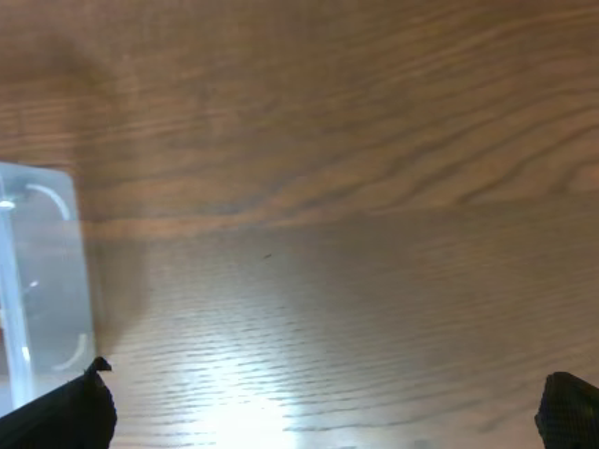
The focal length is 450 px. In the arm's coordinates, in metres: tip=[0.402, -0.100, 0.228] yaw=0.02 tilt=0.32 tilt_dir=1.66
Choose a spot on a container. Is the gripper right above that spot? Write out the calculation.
Container: at (40, 356)
Going straight down, the gripper lands at: (331, 259)
Offset right in the image ≈ -0.176 m
Offset up in the image ≈ -0.049 m
Image right, in the arm's axes = (cos(yaw), sin(yaw)) = (cos(0.02), sin(0.02)) = (1.000, 0.020)
Image up, in the arm's axes = (-sin(yaw), cos(yaw)) = (-0.020, 1.000)
Move = offset right × image right + offset up × image up = -0.176 × (1.000, 0.020) + (-0.049) × (-0.020, 1.000) = (-0.175, -0.053) m
Goal = tip + move = (0.402, -0.100) + (-0.175, -0.053) = (0.227, -0.153) m
Distance to move = √((-0.175)² + (-0.053)²) = 0.183 m
Lined up (within 0.02 m)? 0.183 ≥ 0.02, so no
